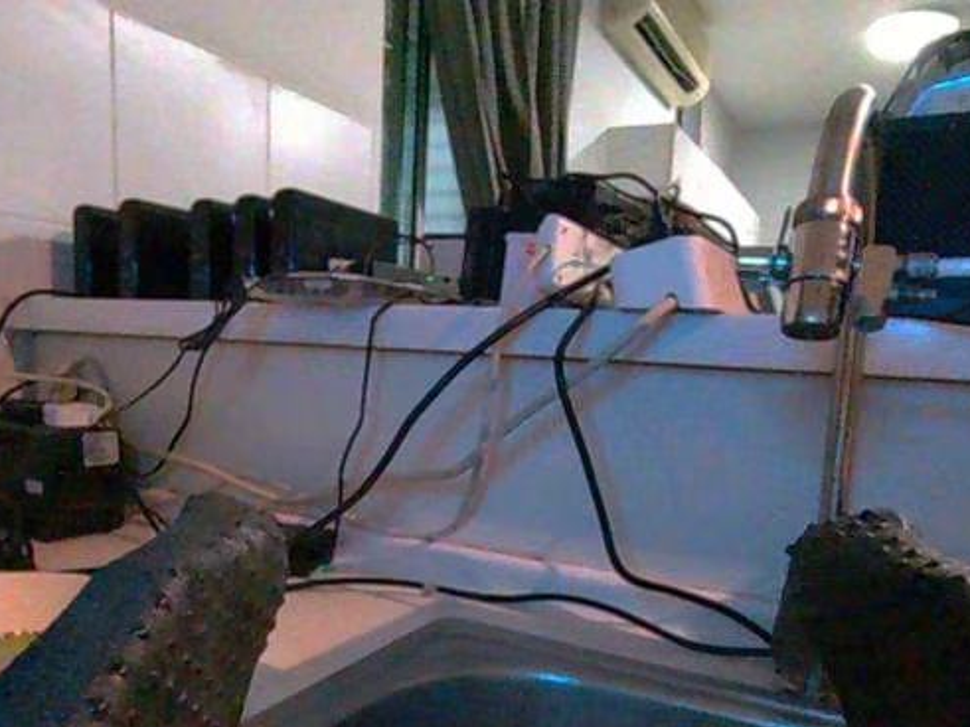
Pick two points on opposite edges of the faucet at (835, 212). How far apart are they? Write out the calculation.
Physical span ~ 2.9 cm
Endpoints: (797, 208), (872, 216)
Span in pixels = sqrt((872 - 797)**2 + (216 - 208)**2) = 75 px
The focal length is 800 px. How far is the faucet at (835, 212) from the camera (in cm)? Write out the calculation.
Depth = focal length * physical span / span in pixels = 800 * 2.9 / 75 = 30.9 cm
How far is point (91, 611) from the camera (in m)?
0.068
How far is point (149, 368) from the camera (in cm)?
81.6
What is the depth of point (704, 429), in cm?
53.4
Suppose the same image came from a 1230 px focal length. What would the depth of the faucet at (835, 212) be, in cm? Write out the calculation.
Depth = focal length * physical span / span in pixels = 1230 * 2.9 / 75 = 47.6 cm
